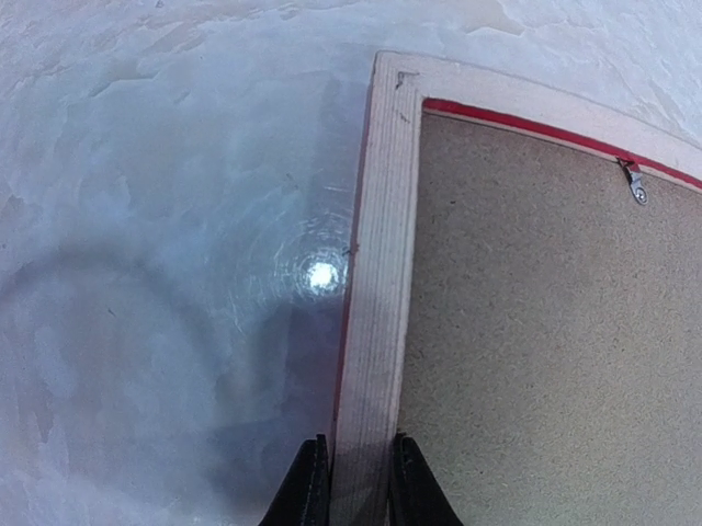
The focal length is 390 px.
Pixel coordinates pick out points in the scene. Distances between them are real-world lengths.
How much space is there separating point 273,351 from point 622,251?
0.122 m

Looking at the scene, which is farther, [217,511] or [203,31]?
[203,31]

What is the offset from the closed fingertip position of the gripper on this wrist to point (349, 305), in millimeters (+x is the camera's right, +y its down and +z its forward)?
(-2, -40, 4)

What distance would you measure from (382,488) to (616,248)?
109 millimetres

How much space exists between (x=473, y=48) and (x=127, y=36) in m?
0.140

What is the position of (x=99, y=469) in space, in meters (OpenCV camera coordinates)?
(-0.085, 0.069, 0.098)

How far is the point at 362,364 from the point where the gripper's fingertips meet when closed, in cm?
2.6

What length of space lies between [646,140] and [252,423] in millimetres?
172

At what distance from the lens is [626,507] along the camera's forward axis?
10.0cm

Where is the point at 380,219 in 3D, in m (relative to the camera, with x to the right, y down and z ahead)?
(0.007, -0.012, 0.101)

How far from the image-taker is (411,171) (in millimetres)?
105

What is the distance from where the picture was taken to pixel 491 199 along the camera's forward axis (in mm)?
114

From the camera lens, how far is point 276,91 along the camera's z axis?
4.78 inches

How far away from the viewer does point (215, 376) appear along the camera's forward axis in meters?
0.107

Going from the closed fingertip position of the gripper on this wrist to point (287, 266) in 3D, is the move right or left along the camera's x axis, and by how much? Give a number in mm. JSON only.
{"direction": "left", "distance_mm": 20}

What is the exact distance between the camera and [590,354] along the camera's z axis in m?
0.108

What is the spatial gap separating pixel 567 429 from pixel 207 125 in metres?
0.154

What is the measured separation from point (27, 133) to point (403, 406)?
17.2cm

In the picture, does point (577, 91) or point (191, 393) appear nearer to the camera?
point (191, 393)

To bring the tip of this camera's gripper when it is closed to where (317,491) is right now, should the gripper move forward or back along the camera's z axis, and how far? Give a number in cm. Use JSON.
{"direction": "back", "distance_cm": 2.2}

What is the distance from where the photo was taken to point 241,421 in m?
0.105

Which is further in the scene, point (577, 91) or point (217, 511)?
point (577, 91)

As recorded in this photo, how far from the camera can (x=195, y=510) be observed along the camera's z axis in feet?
0.326

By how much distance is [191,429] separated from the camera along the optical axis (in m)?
0.104

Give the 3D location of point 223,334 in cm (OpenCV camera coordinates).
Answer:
(-3.8, 2.1, 10.9)
